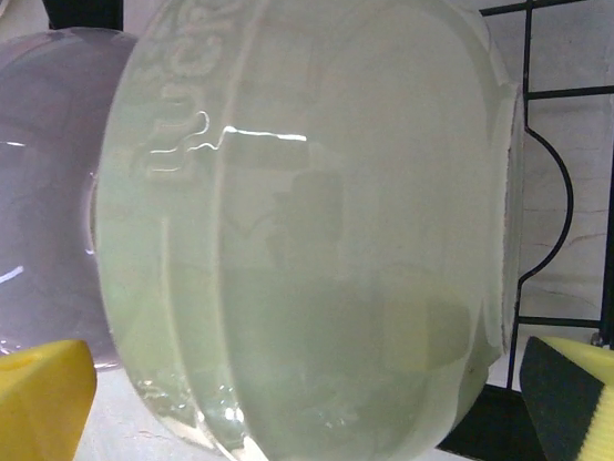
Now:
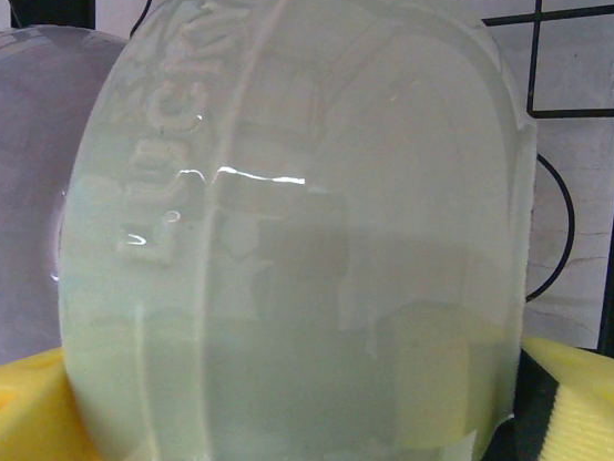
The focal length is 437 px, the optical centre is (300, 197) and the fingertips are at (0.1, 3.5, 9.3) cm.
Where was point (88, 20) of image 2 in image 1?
[116, 27]
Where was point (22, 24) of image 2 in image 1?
[57, 27]
